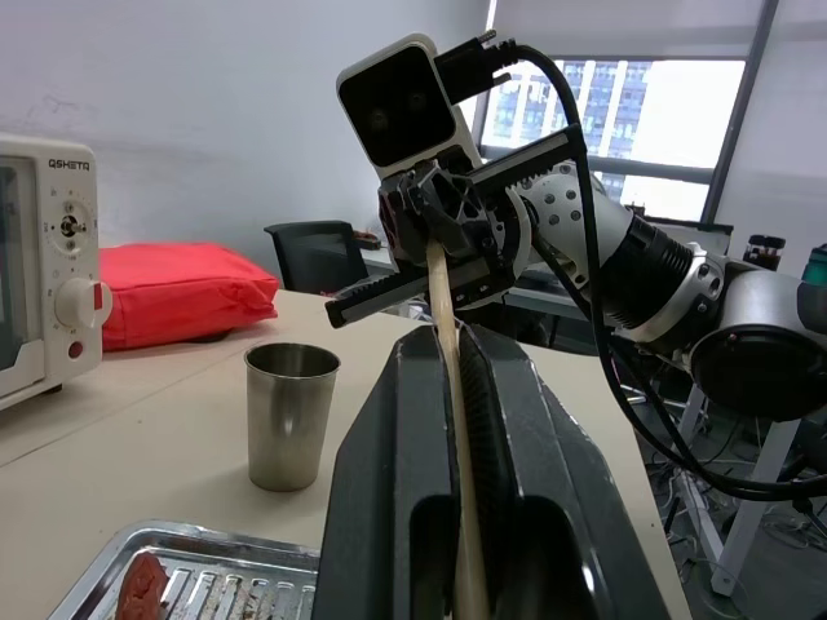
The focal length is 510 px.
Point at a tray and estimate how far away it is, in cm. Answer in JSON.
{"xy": [225, 575], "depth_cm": 25.1}
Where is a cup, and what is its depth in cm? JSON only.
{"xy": [293, 451], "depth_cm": 33.6}
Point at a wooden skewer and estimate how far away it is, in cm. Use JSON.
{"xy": [469, 578], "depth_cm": 6.5}
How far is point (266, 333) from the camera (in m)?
0.637
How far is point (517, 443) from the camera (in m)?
0.062
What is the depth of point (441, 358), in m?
0.079
